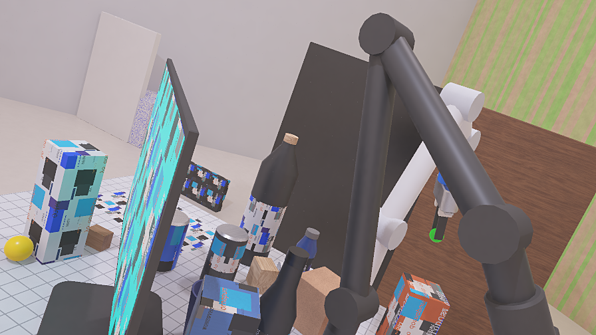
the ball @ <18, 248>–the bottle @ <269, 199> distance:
0.467 m
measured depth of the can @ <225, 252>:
0.825 m
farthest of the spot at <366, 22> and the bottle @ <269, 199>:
The bottle @ <269, 199>
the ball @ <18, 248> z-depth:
0.715 m
